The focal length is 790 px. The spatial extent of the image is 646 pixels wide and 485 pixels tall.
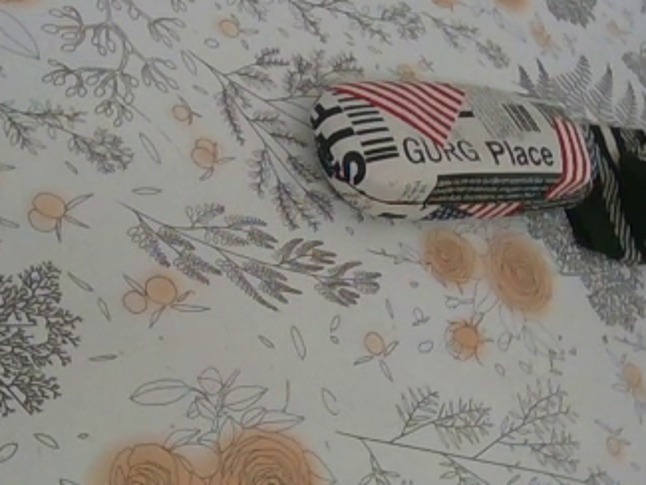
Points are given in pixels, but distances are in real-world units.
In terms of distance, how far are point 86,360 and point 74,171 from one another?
6.9 centimetres

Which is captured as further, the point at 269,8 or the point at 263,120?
the point at 269,8

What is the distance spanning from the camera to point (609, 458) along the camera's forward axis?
35.9cm

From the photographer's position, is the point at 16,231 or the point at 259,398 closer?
the point at 16,231

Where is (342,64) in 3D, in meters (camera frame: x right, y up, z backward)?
(0.009, 0.083, -0.370)

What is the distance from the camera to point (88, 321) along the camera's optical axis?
0.254m

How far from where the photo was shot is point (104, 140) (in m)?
0.285

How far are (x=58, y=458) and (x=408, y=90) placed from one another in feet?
0.695

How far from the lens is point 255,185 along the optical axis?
1.030 ft

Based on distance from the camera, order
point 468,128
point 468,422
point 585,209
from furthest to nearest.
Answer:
1. point 585,209
2. point 468,128
3. point 468,422

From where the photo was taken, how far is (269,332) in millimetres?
290

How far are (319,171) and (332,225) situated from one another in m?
0.025

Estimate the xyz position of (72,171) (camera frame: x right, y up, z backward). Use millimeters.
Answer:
(-89, 25, -273)

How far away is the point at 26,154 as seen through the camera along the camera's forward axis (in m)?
0.266

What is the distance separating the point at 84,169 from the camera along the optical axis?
10.86 inches

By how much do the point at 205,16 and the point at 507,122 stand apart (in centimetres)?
14.4

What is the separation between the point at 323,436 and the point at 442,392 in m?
0.062

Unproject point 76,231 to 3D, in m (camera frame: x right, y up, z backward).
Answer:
(-0.085, 0.004, -0.264)

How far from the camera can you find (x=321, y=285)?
0.311 meters

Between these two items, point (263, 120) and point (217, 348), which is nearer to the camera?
point (217, 348)

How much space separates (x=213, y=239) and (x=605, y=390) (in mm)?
205

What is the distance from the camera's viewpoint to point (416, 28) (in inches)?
16.17

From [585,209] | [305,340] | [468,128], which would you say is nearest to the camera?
[305,340]
